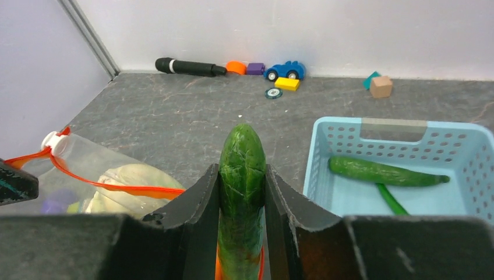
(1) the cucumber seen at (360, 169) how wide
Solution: 3 cm
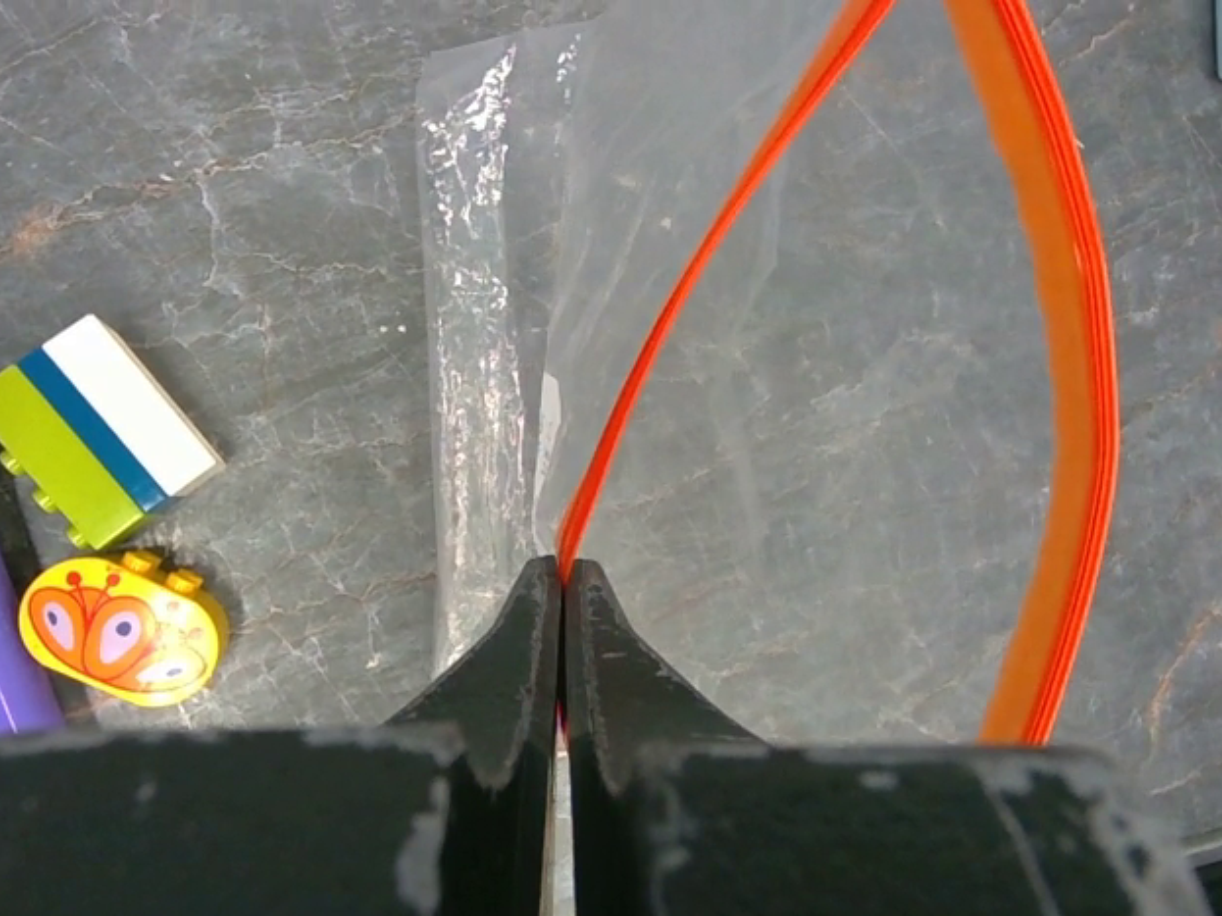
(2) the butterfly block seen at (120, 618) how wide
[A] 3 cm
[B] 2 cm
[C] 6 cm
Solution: C
